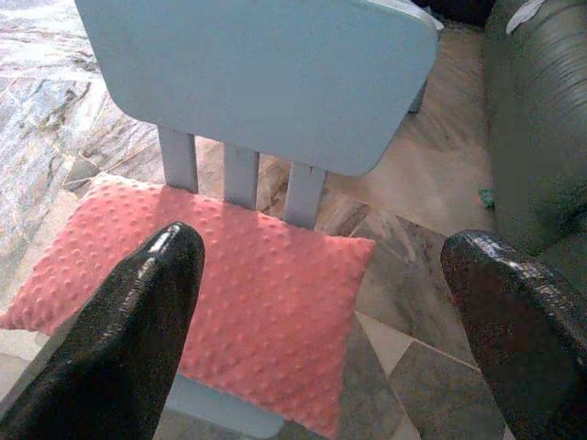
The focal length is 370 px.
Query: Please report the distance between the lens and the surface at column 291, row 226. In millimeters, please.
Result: 483 mm
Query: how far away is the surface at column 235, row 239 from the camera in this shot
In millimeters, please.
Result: 448 mm
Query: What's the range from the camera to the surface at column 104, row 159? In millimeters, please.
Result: 977 mm
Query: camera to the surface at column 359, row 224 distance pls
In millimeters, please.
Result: 927 mm
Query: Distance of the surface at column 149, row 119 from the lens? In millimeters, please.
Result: 445 mm
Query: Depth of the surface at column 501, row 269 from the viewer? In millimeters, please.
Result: 76 mm
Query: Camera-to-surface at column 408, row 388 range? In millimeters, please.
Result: 729 mm
